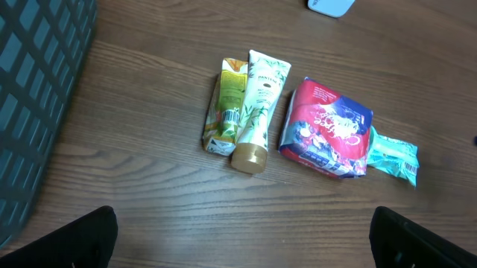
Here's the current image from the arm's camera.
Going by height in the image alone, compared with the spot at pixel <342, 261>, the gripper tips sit higher.
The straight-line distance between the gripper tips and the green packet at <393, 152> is 41.1 centimeters.
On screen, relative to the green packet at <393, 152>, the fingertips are lower.
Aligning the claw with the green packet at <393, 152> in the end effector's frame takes 26.3 centimeters to the right and 13.7 centimeters down.
